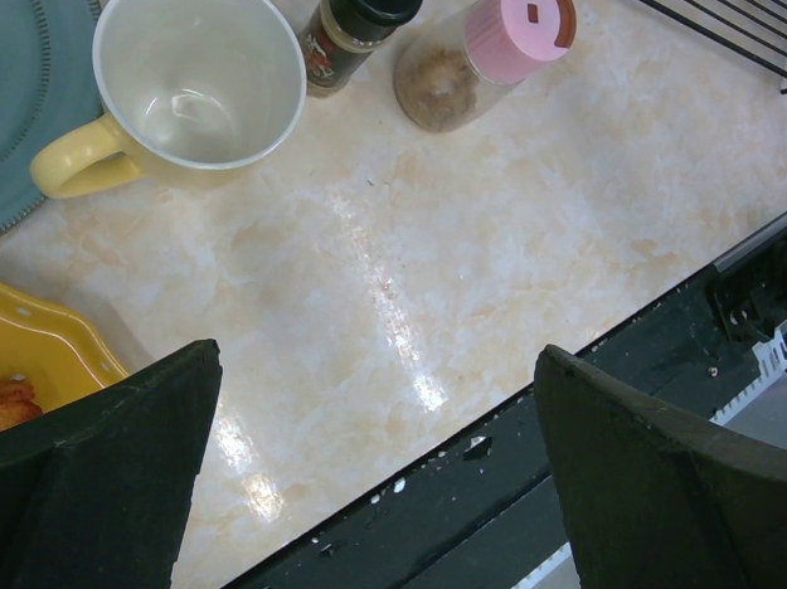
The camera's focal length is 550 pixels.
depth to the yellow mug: 0.269 meters
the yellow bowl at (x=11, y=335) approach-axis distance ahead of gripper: 0.073 meters
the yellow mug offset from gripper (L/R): Left by 0.087 meters
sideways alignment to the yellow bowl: Left by 0.178 meters
